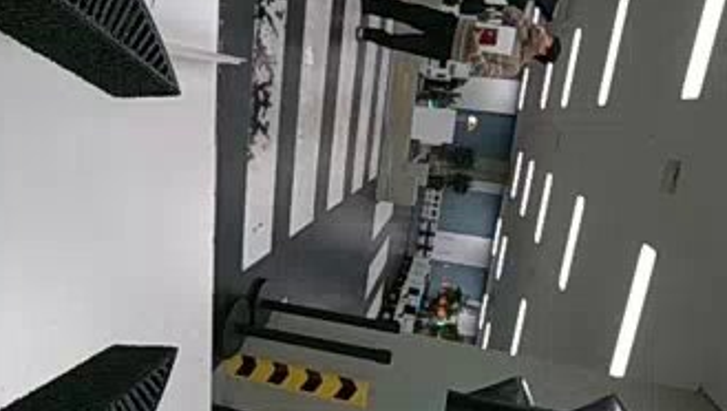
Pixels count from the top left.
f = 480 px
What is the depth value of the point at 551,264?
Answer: 725 centimeters
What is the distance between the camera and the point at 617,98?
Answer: 545 centimeters
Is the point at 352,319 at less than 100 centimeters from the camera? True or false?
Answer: false
